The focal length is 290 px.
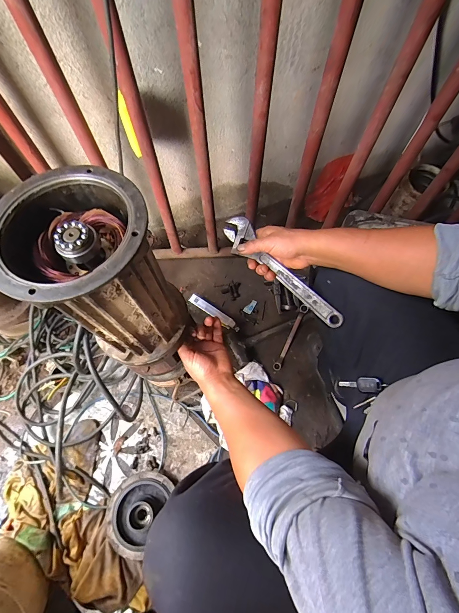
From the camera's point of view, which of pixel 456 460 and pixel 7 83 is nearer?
pixel 456 460

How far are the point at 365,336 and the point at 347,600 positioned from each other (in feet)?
1.269

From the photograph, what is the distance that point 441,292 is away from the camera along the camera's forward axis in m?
0.400

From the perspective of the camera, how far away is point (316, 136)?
594 mm

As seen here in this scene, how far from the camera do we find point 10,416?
0.818m

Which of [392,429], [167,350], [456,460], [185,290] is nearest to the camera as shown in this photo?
[456,460]

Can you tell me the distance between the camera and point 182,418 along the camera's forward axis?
2.636ft

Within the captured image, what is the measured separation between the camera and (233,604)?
0.300 m

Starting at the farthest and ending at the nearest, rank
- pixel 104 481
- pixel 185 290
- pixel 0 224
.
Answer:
1. pixel 185 290
2. pixel 104 481
3. pixel 0 224

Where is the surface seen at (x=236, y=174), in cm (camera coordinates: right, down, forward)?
(2.1, -41.2, 90.9)

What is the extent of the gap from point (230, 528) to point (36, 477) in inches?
25.74

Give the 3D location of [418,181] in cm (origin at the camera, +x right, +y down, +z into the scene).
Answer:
(59.3, -39.1, 91.3)

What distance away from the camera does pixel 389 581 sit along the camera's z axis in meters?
0.194

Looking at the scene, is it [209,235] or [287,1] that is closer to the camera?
[287,1]

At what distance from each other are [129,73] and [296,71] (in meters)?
0.409

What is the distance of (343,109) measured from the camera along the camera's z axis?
811 mm

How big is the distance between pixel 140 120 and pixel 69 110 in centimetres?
12.9

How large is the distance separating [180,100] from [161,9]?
0.155 metres

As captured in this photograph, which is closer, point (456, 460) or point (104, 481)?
point (456, 460)

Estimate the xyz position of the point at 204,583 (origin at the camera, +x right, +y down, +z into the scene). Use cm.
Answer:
(-2.6, 28.3, 29.7)

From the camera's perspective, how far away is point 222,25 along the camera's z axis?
57.4 cm

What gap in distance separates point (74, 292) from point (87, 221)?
0.129 metres

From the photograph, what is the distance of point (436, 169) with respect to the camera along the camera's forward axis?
0.873 metres
